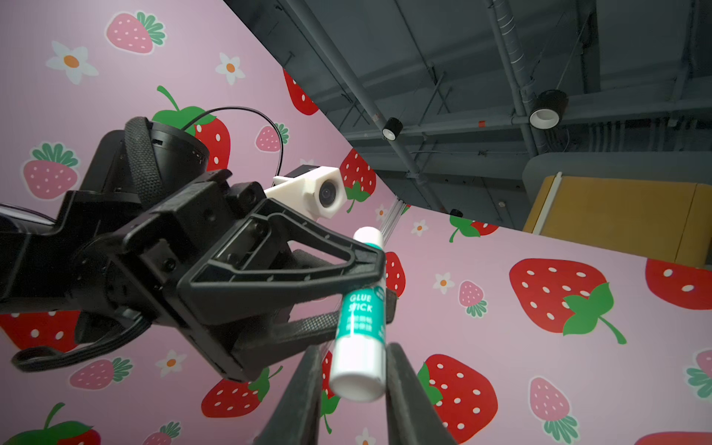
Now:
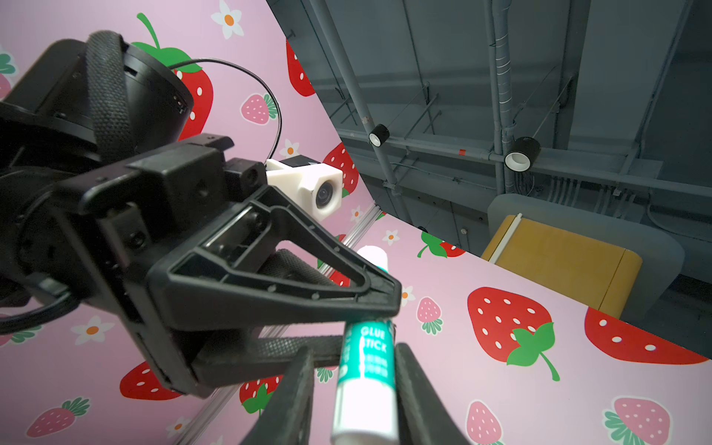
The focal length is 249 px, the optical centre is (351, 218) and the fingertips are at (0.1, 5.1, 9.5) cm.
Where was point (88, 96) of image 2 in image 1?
[130, 169]
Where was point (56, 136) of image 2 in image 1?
[118, 205]
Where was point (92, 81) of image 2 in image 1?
[131, 157]
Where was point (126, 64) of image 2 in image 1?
[153, 138]
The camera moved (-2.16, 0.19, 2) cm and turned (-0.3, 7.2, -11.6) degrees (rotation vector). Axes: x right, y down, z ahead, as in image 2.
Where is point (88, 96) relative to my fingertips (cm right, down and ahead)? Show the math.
In image 1: (130, 169)
Lens distortion: small, but non-square pixels can throw off triangulation
Depth ≈ 12.6 cm
Right of the camera ≈ -13.4 cm
Down from the camera ≈ -5.8 cm
Offset = (right, down, depth) − fingertips = (-13.4, -5.8, 12.6) − (0.1, 5.1, 9.5) = (-13.5, -10.9, 3.1) cm
Is that point where the fingertips would close? no
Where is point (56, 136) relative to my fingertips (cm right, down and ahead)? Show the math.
In image 1: (118, 205)
Lens distortion: small, but non-square pixels can throw off triangulation
Depth ≈ 12.2 cm
Right of the camera ≈ -14.5 cm
Down from the camera ≈ -3.8 cm
Offset = (right, down, depth) − fingertips = (-14.5, -3.8, 12.2) − (0.1, 5.1, 9.5) = (-14.6, -8.9, 2.7) cm
Is that point where the fingertips would close? no
